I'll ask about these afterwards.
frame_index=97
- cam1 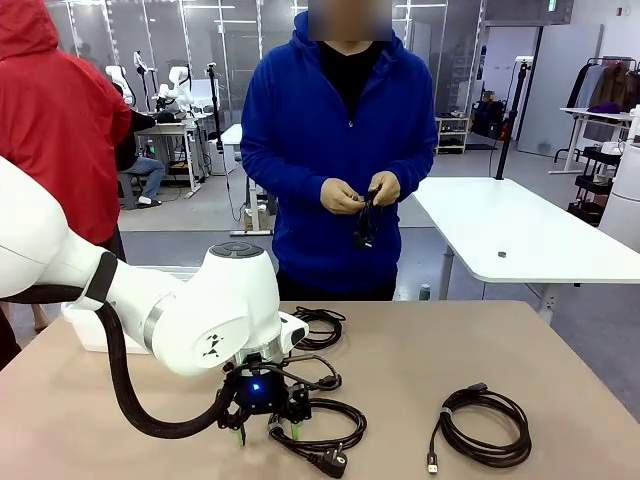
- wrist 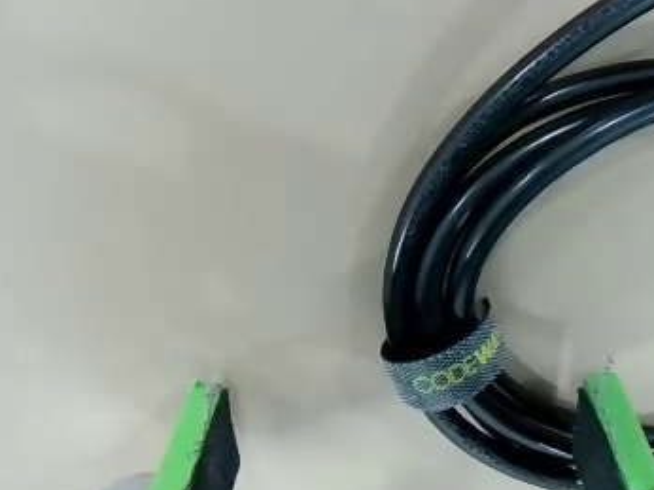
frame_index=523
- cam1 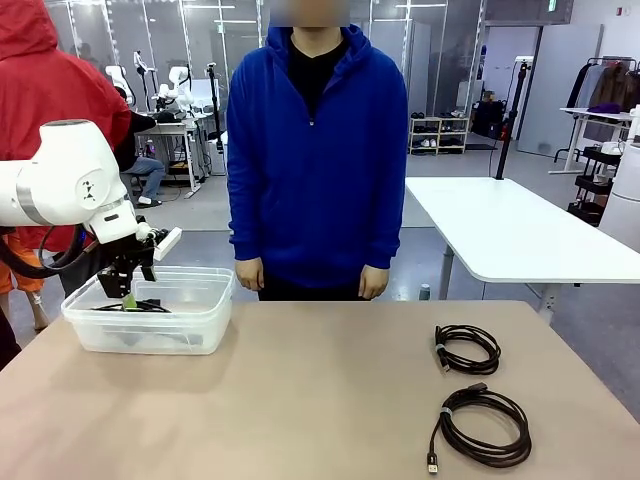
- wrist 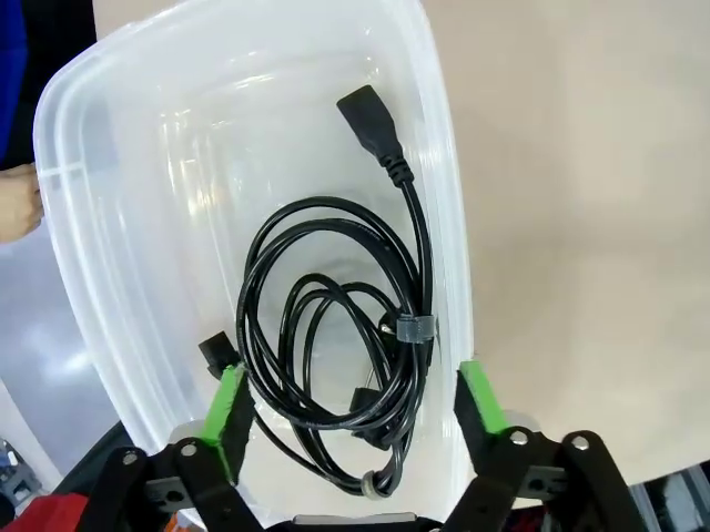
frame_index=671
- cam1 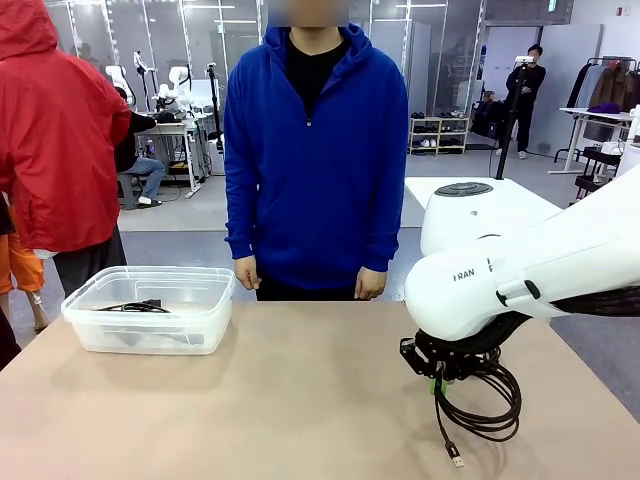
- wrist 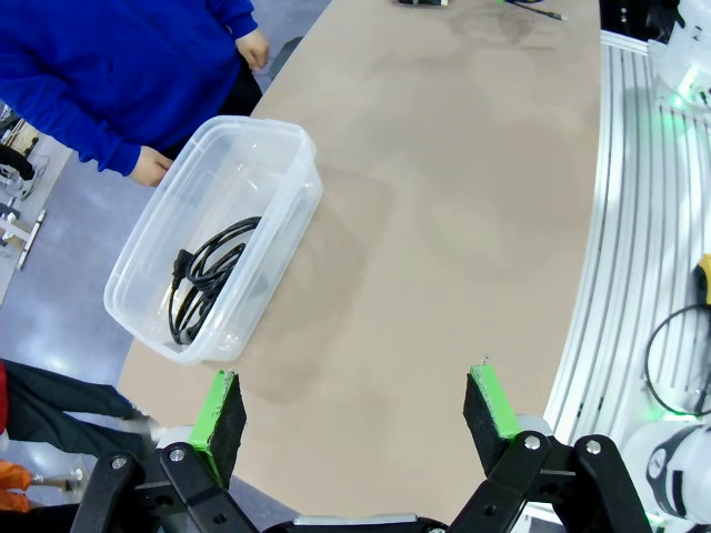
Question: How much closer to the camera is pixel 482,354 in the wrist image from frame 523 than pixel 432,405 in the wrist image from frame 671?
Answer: 0.147 m.

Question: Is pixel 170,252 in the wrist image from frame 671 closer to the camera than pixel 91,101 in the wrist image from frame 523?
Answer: No.

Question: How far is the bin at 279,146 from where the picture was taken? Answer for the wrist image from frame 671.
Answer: About 0.539 m.

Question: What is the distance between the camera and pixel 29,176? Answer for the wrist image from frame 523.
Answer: About 0.388 m.

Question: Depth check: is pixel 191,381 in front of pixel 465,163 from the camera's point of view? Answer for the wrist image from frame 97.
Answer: No.

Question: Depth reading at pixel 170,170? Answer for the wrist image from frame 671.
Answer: About 0.543 m.

